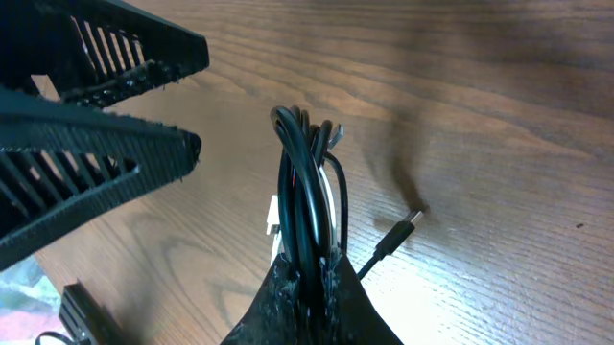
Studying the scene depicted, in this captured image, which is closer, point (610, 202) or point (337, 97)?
point (610, 202)

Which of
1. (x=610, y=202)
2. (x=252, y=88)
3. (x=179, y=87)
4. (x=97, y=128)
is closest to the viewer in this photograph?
(x=97, y=128)

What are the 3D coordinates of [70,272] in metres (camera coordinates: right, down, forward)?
(-0.442, 0.192, 0.583)

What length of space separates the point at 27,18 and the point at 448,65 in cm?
23.7

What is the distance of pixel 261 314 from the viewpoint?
61 mm

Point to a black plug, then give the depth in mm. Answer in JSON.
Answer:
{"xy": [413, 222], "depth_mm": 226}

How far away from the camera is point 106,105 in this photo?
0.512 ft

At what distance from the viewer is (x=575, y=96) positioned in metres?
0.18

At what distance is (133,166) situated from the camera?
91mm

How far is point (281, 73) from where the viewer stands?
1.020 ft

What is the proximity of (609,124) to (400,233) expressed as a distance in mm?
133

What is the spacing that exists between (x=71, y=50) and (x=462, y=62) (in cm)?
22.9

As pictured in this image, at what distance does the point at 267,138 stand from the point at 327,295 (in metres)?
0.25

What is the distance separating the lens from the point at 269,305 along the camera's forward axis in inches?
2.54

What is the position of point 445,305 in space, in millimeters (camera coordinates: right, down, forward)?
(97, 93, 213)

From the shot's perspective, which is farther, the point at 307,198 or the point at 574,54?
the point at 574,54

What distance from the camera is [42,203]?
0.305 feet

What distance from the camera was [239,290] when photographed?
0.33 m
